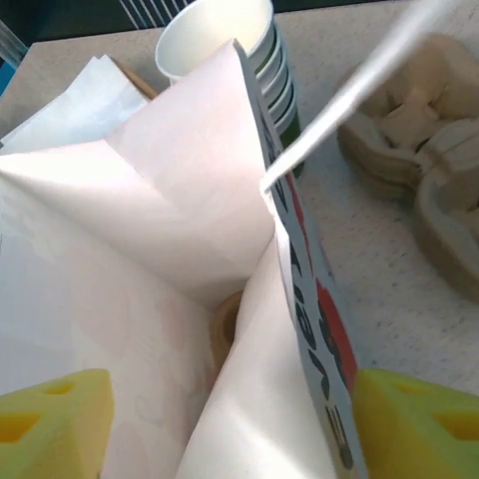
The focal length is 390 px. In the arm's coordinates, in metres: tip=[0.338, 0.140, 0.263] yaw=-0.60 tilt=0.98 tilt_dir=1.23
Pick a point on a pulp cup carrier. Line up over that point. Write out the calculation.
Pulp cup carrier: at (449, 200)
Going straight down, the gripper lands at: (344, 425)
Error right in the image ≈ 0.099 m
Error up in the image ≈ 0.140 m
Image right, in the arm's axes = (cos(yaw), sin(yaw)) = (cos(-0.60), sin(-0.60)) = (0.825, -0.565)
Image up, in the arm's axes = (-sin(yaw), cos(yaw)) = (0.565, 0.825)
Move = error right × image right + error up × image up = 0.099 × (0.825, -0.565) + 0.140 × (0.565, 0.825) = (0.161, 0.060) m
Target = tip + move = (0.338, 0.140) + (0.161, 0.060) = (0.499, 0.200) m
Distance to move = √(0.161² + 0.060²) = 0.172 m
Lined up before the move (within 0.02 m)? 0.172 ≥ 0.02, so no
